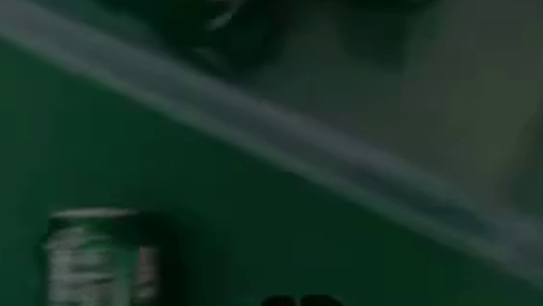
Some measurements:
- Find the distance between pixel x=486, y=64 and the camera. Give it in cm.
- Pixel x=486, y=64 sits about 32.1 centimeters away.
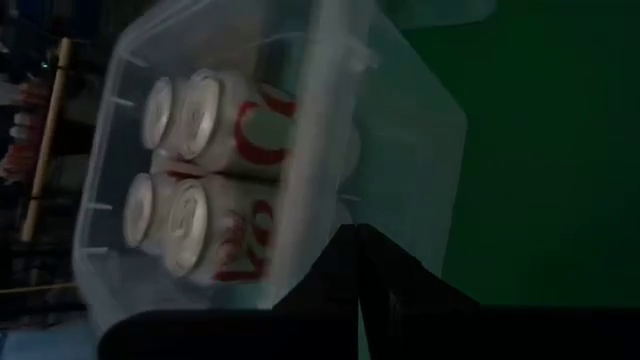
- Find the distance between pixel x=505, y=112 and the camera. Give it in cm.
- Pixel x=505, y=112 sits about 18.8 centimeters away.
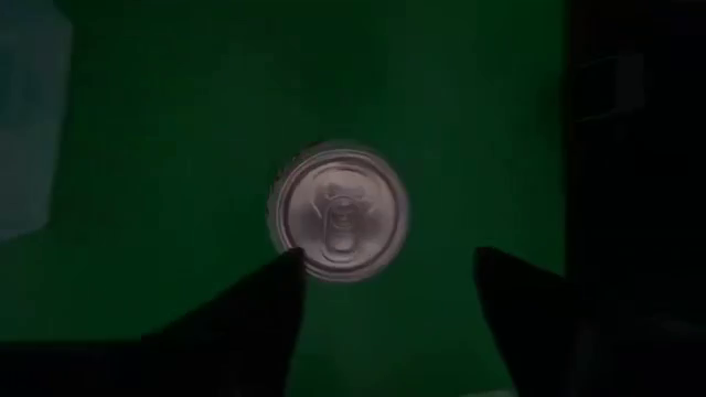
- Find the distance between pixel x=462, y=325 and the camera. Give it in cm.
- Pixel x=462, y=325 sits about 29.5 centimeters away.
